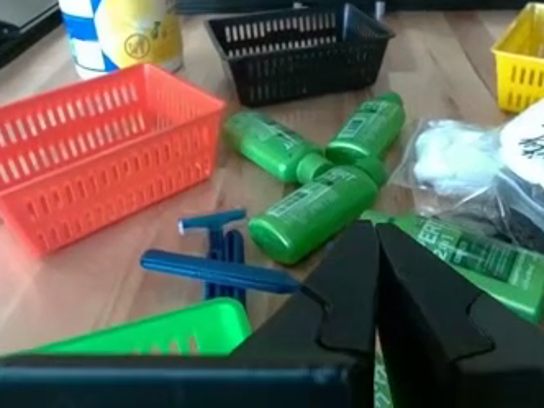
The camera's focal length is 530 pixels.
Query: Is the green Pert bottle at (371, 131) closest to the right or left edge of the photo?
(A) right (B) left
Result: A
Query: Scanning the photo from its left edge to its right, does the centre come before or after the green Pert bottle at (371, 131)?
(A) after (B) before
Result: B
